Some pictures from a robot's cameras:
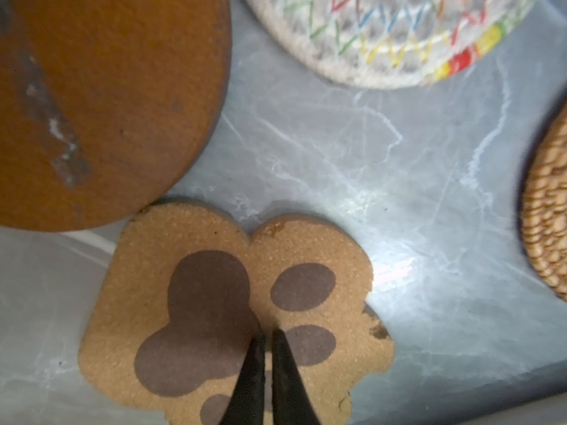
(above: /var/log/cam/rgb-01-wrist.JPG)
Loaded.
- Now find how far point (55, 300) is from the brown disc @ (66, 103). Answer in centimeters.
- Roughly 7.2 centimeters.
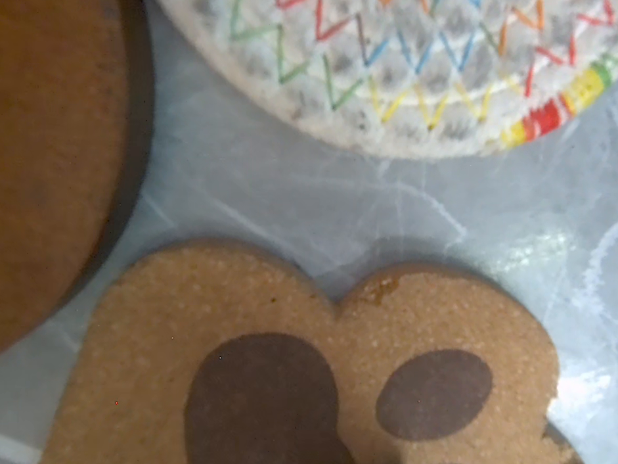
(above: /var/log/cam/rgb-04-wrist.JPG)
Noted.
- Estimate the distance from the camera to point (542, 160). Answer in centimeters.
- Close to 8.3 centimeters.
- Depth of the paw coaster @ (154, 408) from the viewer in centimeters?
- The camera is 9.2 centimeters from the paw coaster @ (154, 408).
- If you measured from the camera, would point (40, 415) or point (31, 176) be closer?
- Point (31, 176) is the nearer one.
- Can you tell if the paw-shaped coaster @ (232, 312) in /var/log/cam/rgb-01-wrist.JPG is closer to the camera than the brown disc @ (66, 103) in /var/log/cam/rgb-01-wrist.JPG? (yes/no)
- No
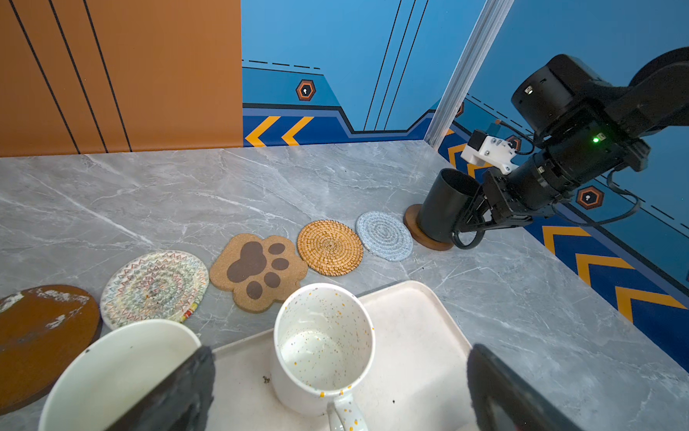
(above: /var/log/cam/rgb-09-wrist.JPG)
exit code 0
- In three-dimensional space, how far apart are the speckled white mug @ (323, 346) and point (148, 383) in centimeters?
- It's about 16.5 centimeters.
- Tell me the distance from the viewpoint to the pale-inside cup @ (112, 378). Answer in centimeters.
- 19.3 centimeters or so.
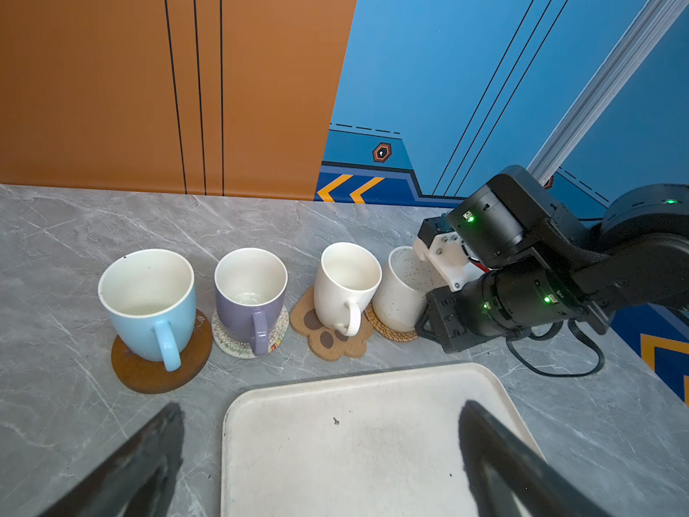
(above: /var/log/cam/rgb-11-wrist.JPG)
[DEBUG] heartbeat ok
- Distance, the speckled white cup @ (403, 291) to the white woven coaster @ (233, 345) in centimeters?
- Roughly 23.4 centimeters in a straight line.
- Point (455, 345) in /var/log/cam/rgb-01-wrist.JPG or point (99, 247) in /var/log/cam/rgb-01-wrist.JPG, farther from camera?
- It would be point (455, 345) in /var/log/cam/rgb-01-wrist.JPG.
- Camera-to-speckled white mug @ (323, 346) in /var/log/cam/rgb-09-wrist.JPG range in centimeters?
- Roughly 30.4 centimeters.
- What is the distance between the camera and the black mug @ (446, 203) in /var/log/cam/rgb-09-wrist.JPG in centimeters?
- Maybe 43.9 centimeters.
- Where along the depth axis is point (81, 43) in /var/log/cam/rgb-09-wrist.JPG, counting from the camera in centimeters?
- The depth is 36.9 centimeters.
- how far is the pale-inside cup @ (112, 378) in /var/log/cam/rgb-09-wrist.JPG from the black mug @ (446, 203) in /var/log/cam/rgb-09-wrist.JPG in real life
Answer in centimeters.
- Looks like 44.3 centimeters.
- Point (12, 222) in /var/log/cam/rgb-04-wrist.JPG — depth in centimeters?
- 8.1 centimeters.
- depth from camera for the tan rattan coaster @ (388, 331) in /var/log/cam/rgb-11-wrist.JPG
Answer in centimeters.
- It's 45.8 centimeters away.
